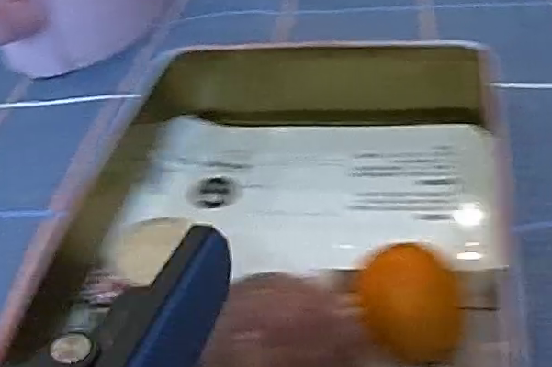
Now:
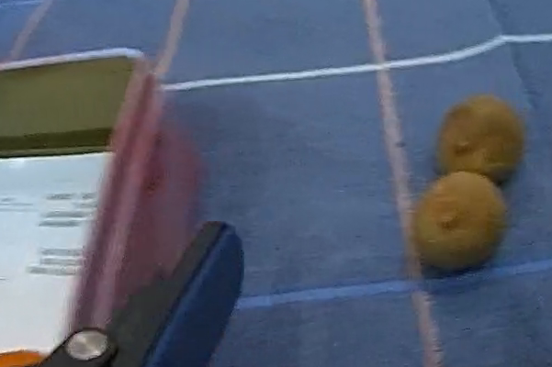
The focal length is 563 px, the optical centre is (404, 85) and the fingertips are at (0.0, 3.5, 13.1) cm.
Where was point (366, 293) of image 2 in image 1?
out of view
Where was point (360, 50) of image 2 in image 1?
out of view
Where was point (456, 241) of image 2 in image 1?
out of view
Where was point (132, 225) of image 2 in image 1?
[512, 164]
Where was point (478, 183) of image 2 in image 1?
out of view
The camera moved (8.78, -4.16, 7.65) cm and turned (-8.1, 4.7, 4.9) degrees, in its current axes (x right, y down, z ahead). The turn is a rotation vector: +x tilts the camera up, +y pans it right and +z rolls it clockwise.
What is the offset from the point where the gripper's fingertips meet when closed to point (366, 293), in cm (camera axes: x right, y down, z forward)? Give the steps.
In image 1: out of view, so can't triangulate
Depth ≈ 14.8 cm
Right of the camera ≈ -1.1 cm
Down from the camera ≈ 5.8 cm
From the fingertips = (right, down, depth) − fingertips = (-1.1, 5.8, 14.8) − (0.0, 3.5, 13.1) = (-1.1, 2.3, 1.7) cm
If I closed now, would that point be between the fingertips? no
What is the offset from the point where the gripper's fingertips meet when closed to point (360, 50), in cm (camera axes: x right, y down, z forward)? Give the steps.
In image 1: out of view, so can't triangulate
Depth ≈ 22.1 cm
Right of the camera = (x − centre x) × depth / focal length = (360 − 404) × 22.1 / 563 = -1.7 cm
Down from the camera = (y − centre y) × depth / focal length = (50 − 85) × 22.1 / 563 = -1.4 cm
From the fingertips = (right, down, depth) − fingertips = (-1.7, -1.4, 22.1) − (0.0, 3.5, 13.1) = (-1.7, -4.9, 9.0) cm
If I closed now, would that point be between the fingertips? no
